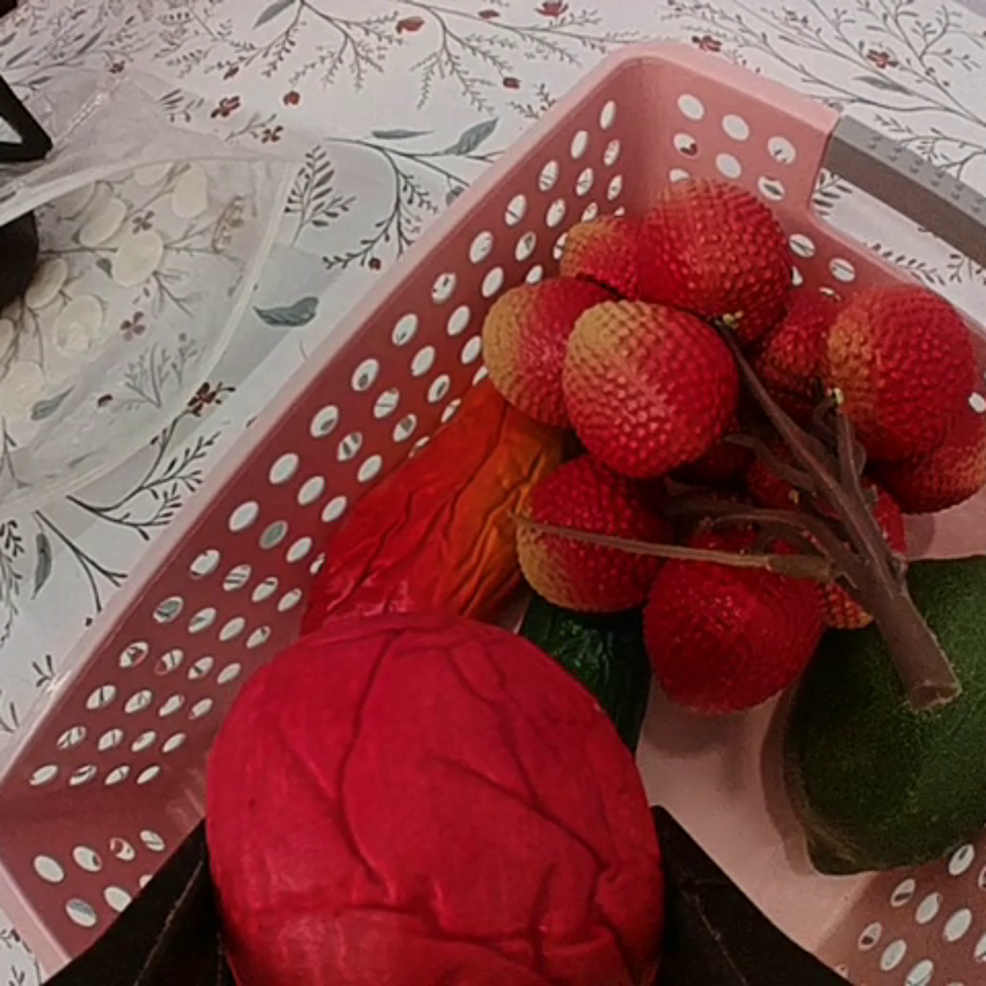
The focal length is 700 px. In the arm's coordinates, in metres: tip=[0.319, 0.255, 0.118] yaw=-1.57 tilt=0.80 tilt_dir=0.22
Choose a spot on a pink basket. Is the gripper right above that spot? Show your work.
Pink basket: at (93, 795)
Spot straight below the gripper: (438, 847)
Error right in the image: about -0.117 m
Error up in the image: about -0.007 m, after correcting for the viewing angle (in raw pixels, the point is above the landing spot)
Image right, in the arm's axes = (cos(yaw), sin(yaw)) = (cos(-1.57), sin(-1.57)) = (0.001, -1.000)
Image up, in the arm's axes = (-sin(yaw), cos(yaw)) = (1.000, 0.001)
Move = error right * image right + error up * image up = -0.117 * (0.001, -1.000) + (-0.007) * (1.000, 0.001) = (-0.007, 0.117) m
Goal = tip + move = (0.319, 0.255) + (-0.007, 0.117) = (0.312, 0.372) m
Distance to move = sqrt((-0.007)^2 + 0.117^2) = 0.117 m
Lined up (within 0.02 m)? 0.117 >= 0.02, so no
